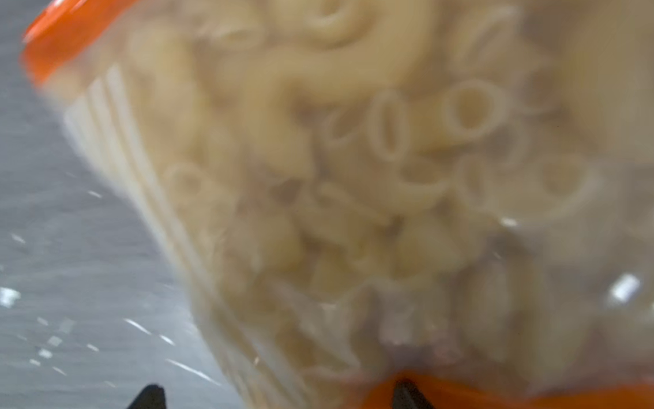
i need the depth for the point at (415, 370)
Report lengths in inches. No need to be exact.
Roughly 4 in.
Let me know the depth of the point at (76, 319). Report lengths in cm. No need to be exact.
Roughly 15 cm.
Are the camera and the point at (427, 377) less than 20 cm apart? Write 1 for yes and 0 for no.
1
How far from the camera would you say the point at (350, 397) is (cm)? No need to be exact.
Roughly 10 cm.
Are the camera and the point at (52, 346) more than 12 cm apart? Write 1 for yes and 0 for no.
1
